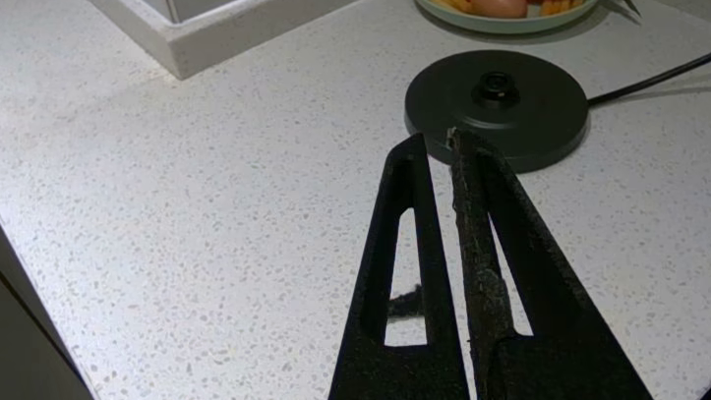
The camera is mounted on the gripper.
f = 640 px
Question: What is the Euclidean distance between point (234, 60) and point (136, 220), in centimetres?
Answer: approx 19.2cm

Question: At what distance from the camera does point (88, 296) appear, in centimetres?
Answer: It's about 40.7cm away.

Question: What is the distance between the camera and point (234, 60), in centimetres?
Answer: Its depth is about 57.4cm.

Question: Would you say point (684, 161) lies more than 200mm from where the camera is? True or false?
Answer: True

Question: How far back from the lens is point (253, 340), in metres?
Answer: It's roughly 0.371m from the lens.

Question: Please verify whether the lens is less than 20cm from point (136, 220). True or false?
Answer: False

